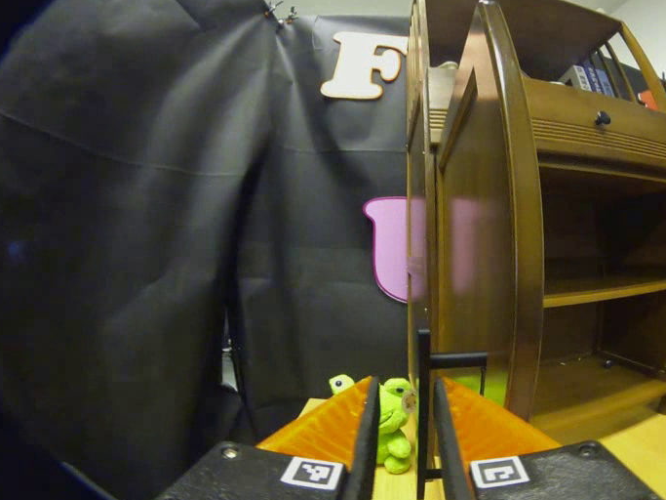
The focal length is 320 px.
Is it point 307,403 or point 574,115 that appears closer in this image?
point 574,115

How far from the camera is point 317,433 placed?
0.300 feet

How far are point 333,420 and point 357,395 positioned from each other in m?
0.024

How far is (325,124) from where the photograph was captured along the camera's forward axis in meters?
0.746

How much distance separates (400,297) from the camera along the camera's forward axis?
740 mm

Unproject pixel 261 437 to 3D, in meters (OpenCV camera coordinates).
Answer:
(-0.219, 0.542, 0.664)

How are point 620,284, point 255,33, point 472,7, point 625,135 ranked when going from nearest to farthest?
point 625,135 < point 620,284 < point 472,7 < point 255,33

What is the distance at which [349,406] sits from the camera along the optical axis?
11.2 centimetres

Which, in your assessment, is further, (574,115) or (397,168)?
(397,168)

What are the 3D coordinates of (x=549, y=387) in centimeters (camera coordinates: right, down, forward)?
(46.3, 36.9, 51.6)

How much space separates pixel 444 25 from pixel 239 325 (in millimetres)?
939

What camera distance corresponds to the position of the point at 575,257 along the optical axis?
61.5 cm

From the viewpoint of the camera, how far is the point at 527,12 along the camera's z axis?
1.385ft

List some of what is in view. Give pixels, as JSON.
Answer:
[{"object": "handle", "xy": [423, 429]}]

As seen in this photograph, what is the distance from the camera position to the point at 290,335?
73.5 cm

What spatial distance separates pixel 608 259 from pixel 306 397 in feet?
3.003

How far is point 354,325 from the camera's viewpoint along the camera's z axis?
0.755m

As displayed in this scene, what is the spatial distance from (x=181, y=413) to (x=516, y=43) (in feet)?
3.932
